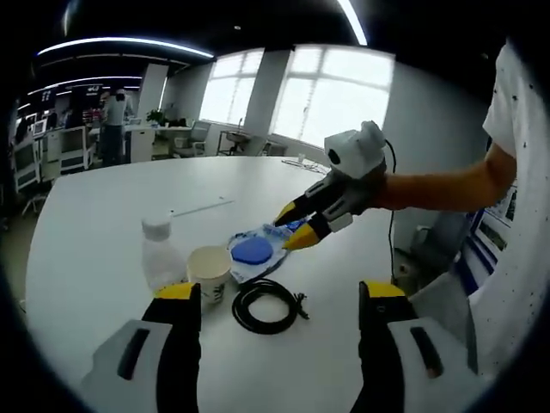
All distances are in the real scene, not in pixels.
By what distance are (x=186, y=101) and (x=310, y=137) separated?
408.2cm

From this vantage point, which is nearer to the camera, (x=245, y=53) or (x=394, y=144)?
(x=394, y=144)

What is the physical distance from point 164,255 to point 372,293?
7.25 inches

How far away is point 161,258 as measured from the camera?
150mm

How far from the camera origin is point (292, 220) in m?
0.29

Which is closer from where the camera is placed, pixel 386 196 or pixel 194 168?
pixel 386 196

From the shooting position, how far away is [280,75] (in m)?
2.58

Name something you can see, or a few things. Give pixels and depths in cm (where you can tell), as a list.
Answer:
- coiled black cable [266, 306]
- white round table [103, 206]
- paper cup [209, 272]: 22.7 cm
- blue-and-white wipes pack [256, 250]: 40.6 cm
- clear water bottle [158, 256]

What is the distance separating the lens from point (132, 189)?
500 millimetres

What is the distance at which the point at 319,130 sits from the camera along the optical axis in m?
2.53

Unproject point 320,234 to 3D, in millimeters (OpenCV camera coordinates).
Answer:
(54, 40, 237)

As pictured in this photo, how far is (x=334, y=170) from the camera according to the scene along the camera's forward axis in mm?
271

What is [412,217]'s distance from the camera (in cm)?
196.3

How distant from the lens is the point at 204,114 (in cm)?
387.3

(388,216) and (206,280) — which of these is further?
(388,216)

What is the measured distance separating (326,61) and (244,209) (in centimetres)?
291.2

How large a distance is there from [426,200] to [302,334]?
292 mm

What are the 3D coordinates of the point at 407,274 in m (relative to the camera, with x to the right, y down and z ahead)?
(1.531, 0.831, 1.645)
